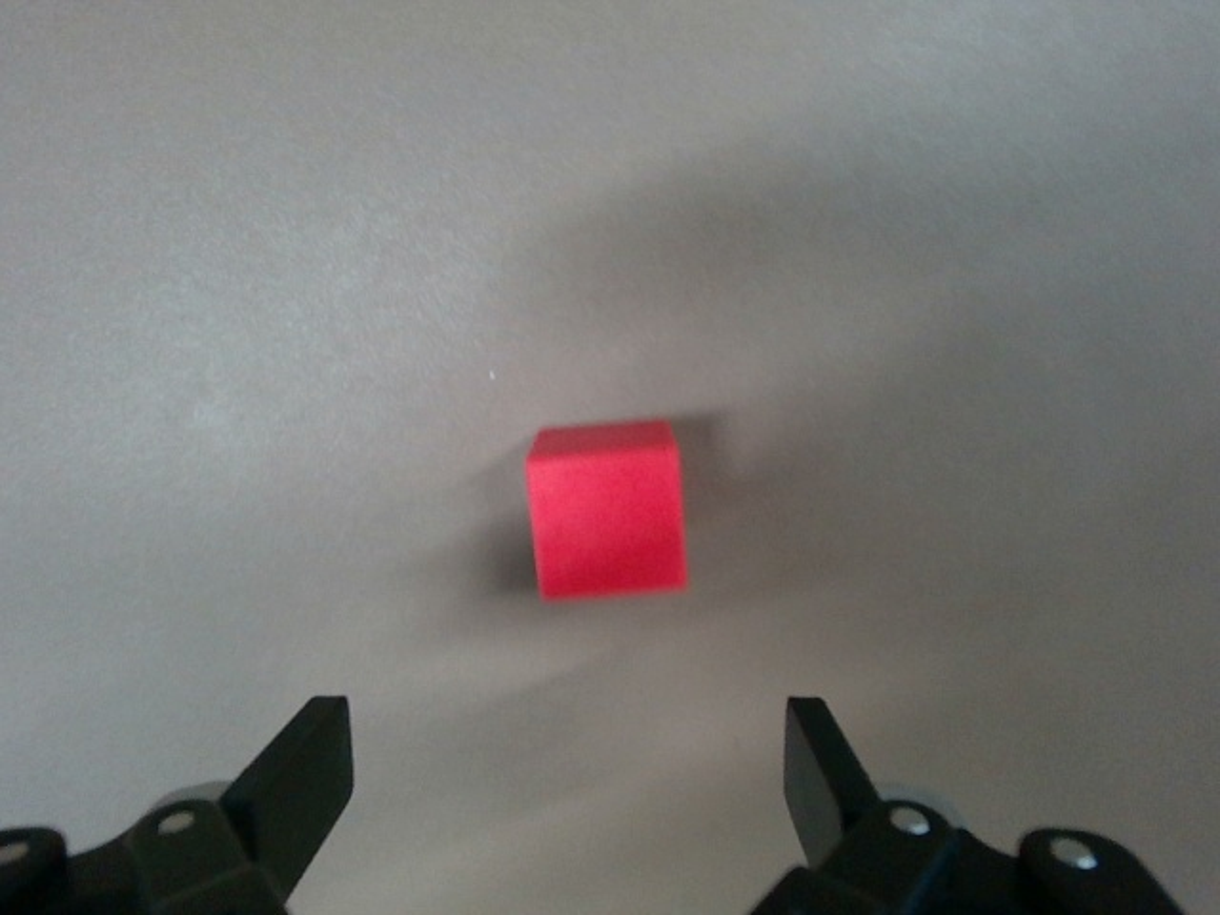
<question>how wide would u say the small bright red plastic cube located at x=603, y=485 is
[inches] Digits only.</question>
<answer>1.3</answer>
